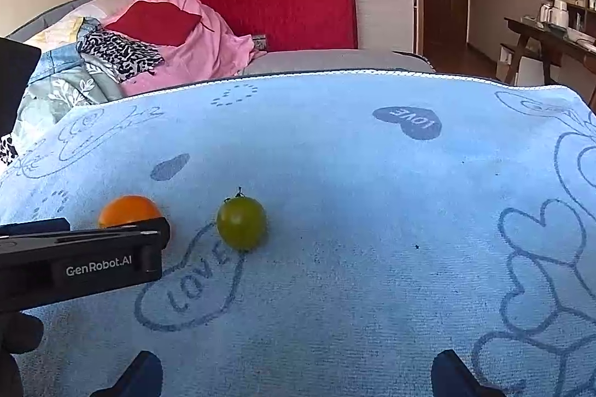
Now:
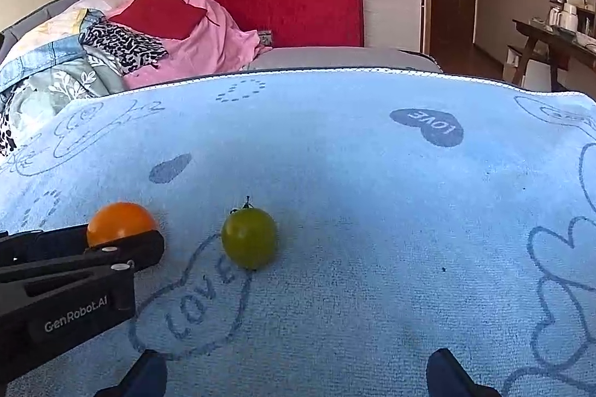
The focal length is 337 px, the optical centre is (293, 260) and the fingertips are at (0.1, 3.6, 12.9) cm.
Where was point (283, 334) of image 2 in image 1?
[271, 305]
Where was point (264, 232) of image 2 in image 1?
[254, 218]
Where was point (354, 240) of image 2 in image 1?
[336, 224]
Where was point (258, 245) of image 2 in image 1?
[249, 229]
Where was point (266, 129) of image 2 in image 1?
[258, 131]
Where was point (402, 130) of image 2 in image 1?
[383, 126]
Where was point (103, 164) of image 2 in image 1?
[107, 167]
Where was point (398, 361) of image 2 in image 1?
[374, 325]
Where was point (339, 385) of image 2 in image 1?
[321, 347]
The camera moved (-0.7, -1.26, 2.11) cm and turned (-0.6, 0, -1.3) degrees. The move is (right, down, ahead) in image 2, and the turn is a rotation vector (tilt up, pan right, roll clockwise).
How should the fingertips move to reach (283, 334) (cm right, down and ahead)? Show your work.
Match in image 1: (271, 305)
Lens distortion: small
With the camera's turn undone = (271, 305) rotated by (0.6, 0, 1.3) degrees = (270, 301)
Shift in y = 301 - 334 = -33 px
Pixels from centre = 301 - 260 = 41 px
Depth = (focal length * move down - pixels from centre * move ahead) / shift = (337 * (-1.26) - 41 * 2.11) / (-33) = (-424.62 - 86.51) / (-33) = -511.13 / (-33) = 15.5 cm
Right of the camera = (x - centre x) * depth / focal length = (283 - 293) * 15.5 / 337 = -0.5 cm
Down from the camera = (y - centre y) * depth / focal length = (334 - 260) * 15.5 / 337 = 3.4 cm
From the fingertips = (right, down, depth) - fingertips = (-0.5, 3.4, 15.5) - (0.1, 3.6, 12.9) = (-0.6, -0.2, 2.6) cm
Is that point where the fingertips would close? no
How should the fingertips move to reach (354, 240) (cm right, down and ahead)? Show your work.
Match in image 1: (336, 224)
Lens distortion: small
With the camera's turn undone = (336, 224) rotated by (0.6, 0, 1.3) degrees = (337, 221)
Shift in y = 221 - 240 = -19 px
Pixels from centre = 221 - 260 = -39 px
Depth = (focal length * move down - pixels from centre * move ahead) / shift = (337 * (-1.26) - (-39) * 2.11) / (-19) = (-424.62 - (-82.29)) / (-19) = -342.33 / (-19) = 18.0 cm
Right of the camera = (x - centre x) * depth / focal length = (354 - 293) * 18.0 / 337 = 3.3 cm
Down from the camera = (y - centre y) * depth / focal length = (240 - 260) * 18.0 / 337 = -1.1 cm
From the fingertips = (right, down, depth) - fingertips = (3.3, -1.1, 18.0) - (0.1, 3.6, 12.9) = (3.2, -4.7, 5.1) cm
Is that point where the fingertips would close? no
